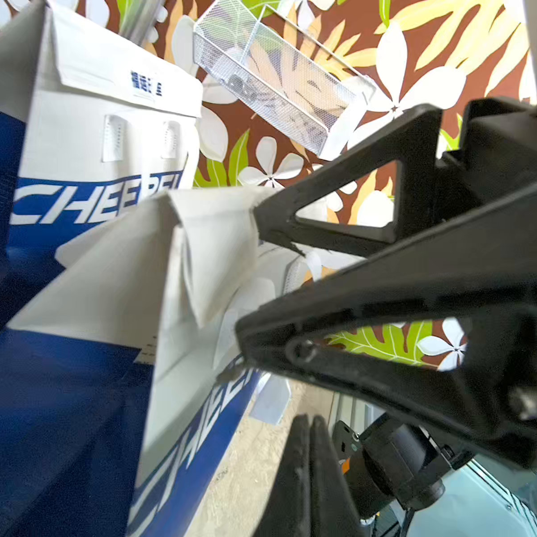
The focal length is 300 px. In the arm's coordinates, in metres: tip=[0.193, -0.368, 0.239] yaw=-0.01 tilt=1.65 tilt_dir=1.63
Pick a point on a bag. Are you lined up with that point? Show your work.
Bag: pixel (53, 133)
Going straight down, the gripper lands at: (311, 434)
Gap right in the image ~ -0.167 m
Gap up in the image ~ 0.110 m
Image right, in the arm's axes = (cos(yaw), sin(yaw)) = (cos(-0.01), sin(-0.01)) = (1.000, -0.010)
Image up, in the arm's axes = (-sin(yaw), cos(yaw)) = (0.010, 1.000)
Move = gap right * image right + gap up * image up = -0.167 * (1.000, -0.010) + 0.110 * (0.010, 1.000) = (-0.166, 0.112) m
Goal = tip + move = (0.193, -0.368) + (-0.166, 0.112) = (0.027, -0.256) m
Length of the move = sqrt((-0.166)**2 + 0.112**2) = 0.200 m
Lined up (within 0.02 m)? 0.200 >= 0.02, so no
